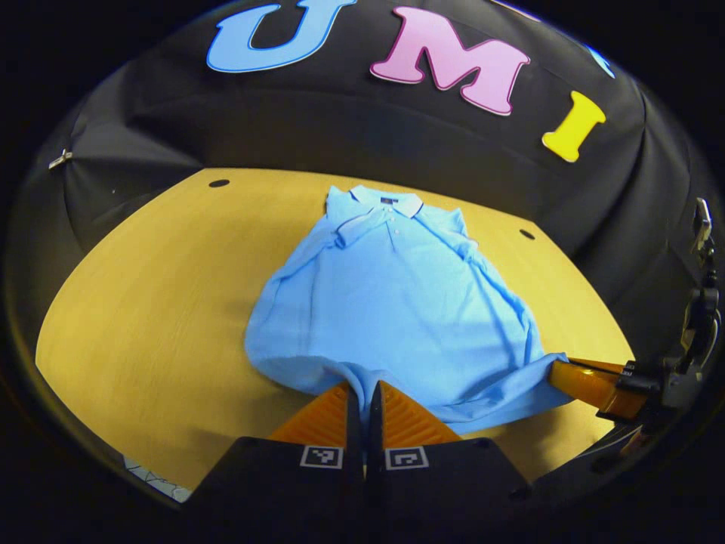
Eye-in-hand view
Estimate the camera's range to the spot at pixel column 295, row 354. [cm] 21
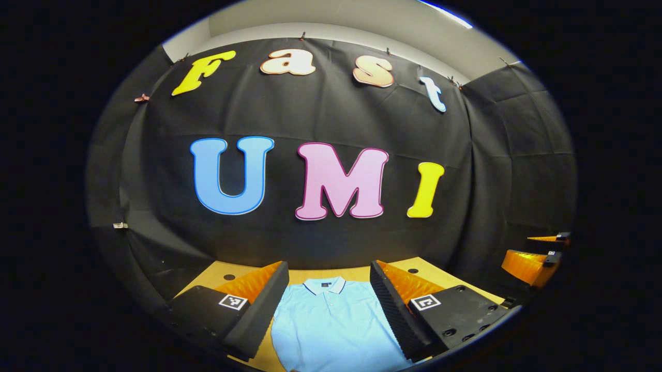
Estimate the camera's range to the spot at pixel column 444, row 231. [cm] 80
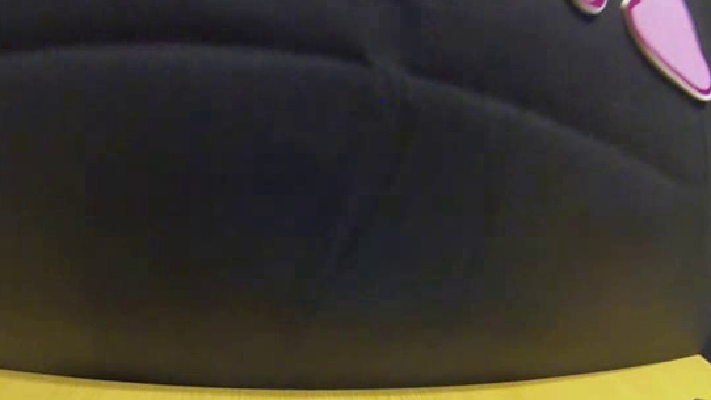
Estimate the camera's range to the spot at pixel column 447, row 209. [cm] 22
